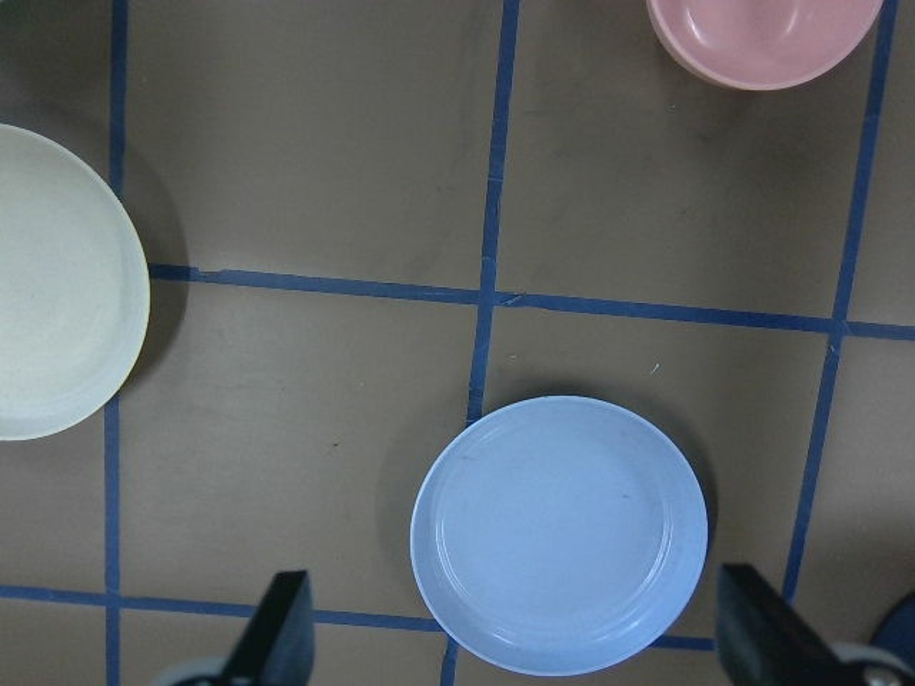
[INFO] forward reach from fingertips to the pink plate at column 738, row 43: 0.275 m
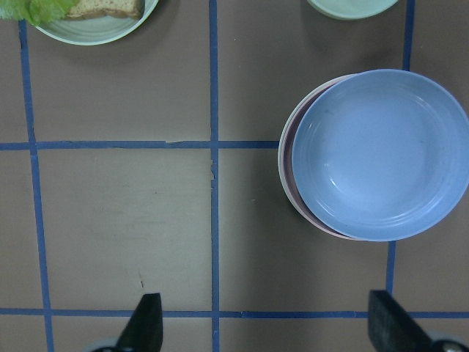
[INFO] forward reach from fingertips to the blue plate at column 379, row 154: 0.282 m
